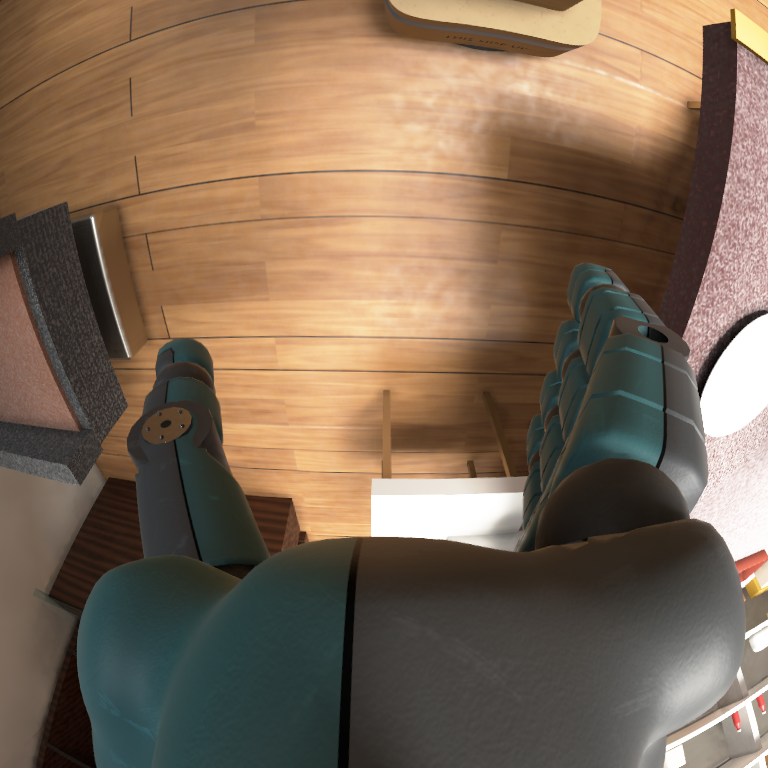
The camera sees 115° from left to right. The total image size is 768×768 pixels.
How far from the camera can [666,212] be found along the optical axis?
921 millimetres

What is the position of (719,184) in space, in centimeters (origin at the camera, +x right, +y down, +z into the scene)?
(36.7, -21.8, 26.0)

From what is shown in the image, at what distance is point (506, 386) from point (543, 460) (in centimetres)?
124.0

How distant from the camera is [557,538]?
0.048 m

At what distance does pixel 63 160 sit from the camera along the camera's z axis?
2.612 feet

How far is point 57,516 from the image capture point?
128.8cm

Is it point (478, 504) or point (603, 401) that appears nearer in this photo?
point (603, 401)

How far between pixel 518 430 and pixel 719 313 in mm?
1152

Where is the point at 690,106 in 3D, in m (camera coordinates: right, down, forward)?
(0.957, -0.867, 0.683)

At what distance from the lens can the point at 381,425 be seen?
1435 mm

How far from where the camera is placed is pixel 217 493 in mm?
93

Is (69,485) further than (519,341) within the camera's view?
Yes

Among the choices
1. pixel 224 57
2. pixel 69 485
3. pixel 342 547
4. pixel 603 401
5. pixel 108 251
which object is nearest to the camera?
pixel 342 547

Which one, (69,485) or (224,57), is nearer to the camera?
(224,57)

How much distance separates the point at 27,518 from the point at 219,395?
1135mm

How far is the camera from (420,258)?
106.5cm

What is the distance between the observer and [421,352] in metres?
1.250

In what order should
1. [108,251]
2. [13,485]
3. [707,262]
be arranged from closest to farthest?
[707,262], [108,251], [13,485]

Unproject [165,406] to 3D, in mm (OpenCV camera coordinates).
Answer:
(-77, 8, 119)

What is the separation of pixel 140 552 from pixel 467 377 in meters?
1.602

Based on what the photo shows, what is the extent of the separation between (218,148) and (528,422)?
143.5 cm

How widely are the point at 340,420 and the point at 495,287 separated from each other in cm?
73.4

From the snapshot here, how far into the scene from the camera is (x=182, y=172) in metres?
0.888
